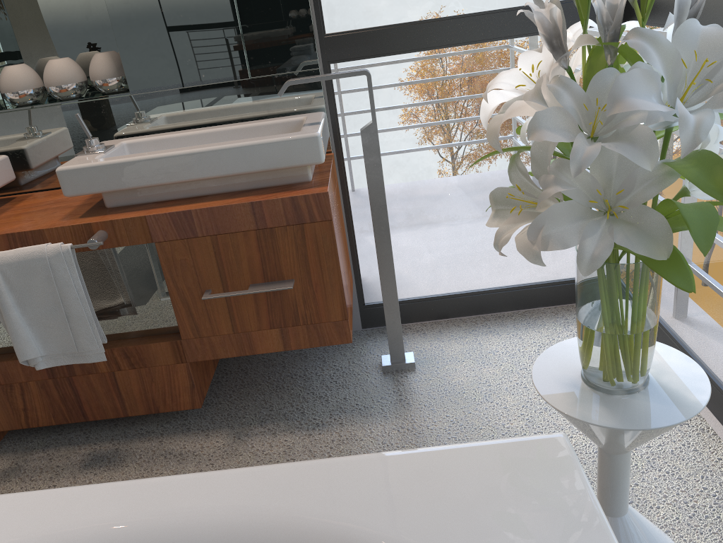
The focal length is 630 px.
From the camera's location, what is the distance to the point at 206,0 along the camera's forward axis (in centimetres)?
193

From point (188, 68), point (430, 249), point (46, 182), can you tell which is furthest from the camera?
point (430, 249)

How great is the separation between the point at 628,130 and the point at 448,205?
268 inches

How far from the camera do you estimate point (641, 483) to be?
1.54 metres

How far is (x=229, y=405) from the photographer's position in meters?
2.08

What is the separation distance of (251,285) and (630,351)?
1074 millimetres

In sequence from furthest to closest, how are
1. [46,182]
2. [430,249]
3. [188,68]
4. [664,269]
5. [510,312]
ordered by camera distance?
[430,249] > [510,312] > [46,182] > [188,68] > [664,269]

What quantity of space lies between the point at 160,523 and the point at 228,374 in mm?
1327

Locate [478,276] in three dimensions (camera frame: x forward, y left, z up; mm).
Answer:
(6846, -1278, -119)

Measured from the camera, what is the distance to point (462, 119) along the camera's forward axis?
758 cm

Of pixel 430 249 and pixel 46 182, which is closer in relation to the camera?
pixel 46 182

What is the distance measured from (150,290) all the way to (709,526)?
5.16 feet

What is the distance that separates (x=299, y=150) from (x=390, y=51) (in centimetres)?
55

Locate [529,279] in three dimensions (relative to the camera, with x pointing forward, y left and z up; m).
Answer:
(6.85, -1.84, -0.16)

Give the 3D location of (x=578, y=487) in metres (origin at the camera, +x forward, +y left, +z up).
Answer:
(0.90, -0.31, -0.32)

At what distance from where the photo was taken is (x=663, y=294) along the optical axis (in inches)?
221

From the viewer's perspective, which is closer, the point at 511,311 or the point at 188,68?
the point at 188,68

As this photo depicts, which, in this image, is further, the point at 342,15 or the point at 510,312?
the point at 342,15

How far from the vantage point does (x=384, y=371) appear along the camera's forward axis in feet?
7.02

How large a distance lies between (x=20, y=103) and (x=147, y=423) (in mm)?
1152

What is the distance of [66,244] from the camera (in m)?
1.68

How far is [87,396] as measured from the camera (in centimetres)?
197

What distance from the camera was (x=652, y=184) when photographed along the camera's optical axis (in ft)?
2.86
